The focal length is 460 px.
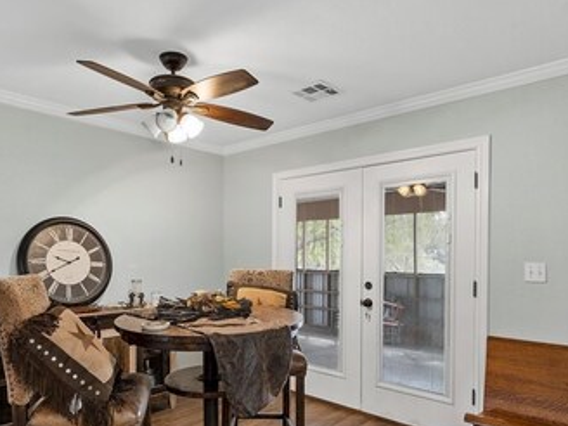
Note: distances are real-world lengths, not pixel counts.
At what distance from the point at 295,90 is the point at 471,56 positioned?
1.16m

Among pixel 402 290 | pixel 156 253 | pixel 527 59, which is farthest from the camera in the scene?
pixel 156 253

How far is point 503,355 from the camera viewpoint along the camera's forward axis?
2.97 metres

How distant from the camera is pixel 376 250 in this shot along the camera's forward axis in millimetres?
3795

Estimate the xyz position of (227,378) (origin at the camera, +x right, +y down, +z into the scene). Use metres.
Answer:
(-0.24, 0.69, 1.81)

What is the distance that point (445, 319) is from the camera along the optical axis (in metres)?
3.40

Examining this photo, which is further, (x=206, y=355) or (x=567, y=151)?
(x=567, y=151)

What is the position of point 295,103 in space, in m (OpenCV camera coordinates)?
(0.07, -0.85, 3.71)

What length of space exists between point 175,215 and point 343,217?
5.52 ft

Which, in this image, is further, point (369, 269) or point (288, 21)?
point (369, 269)

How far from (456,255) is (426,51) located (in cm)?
142

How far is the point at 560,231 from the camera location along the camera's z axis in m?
2.97

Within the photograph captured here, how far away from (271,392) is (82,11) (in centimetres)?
204

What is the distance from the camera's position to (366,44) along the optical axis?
9.01 feet

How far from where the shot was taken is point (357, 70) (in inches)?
122

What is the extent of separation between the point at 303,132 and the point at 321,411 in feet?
8.20

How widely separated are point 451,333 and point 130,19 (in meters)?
2.90

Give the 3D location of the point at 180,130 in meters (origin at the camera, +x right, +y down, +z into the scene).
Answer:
(-0.61, -0.47, 2.66)

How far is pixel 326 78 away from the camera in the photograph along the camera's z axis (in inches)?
127

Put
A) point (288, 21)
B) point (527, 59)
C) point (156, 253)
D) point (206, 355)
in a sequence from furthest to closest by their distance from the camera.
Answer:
point (156, 253), point (527, 59), point (288, 21), point (206, 355)

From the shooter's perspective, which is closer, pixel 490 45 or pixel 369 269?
pixel 490 45

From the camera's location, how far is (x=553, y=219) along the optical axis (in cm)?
300

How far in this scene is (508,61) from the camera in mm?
3019
